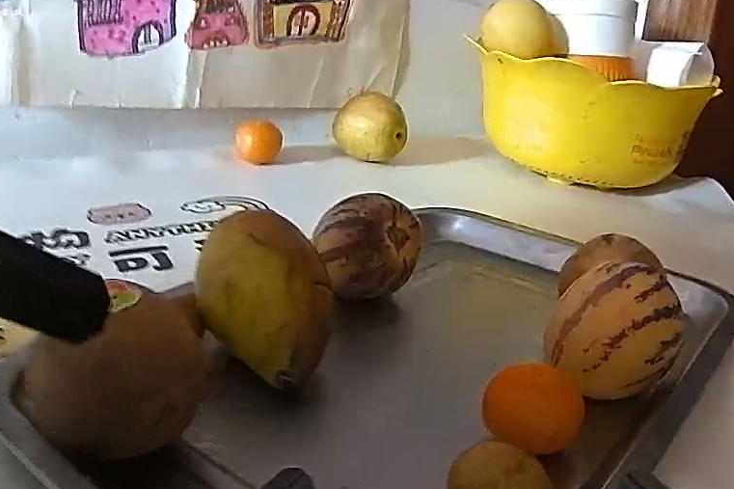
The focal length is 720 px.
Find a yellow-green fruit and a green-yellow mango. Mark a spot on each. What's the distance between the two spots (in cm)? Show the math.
Yellow-green fruit: pixel (369, 127), depth ≈ 52.4 cm
Green-yellow mango: pixel (265, 297), depth ≈ 24.4 cm
Gap across the image ≈ 13.2 cm
Depth gap = 52.4 − 24.4 = 28.0 cm
Total distance = √(gap across the image² + depth gap²) = √(13.2² + 28.0²) = 31.0 cm
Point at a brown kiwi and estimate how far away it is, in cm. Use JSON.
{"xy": [116, 385], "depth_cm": 18.3}
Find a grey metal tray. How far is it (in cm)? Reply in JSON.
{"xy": [400, 419], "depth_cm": 25.2}
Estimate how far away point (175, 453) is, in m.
0.214
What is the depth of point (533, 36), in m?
0.500
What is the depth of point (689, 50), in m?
0.544
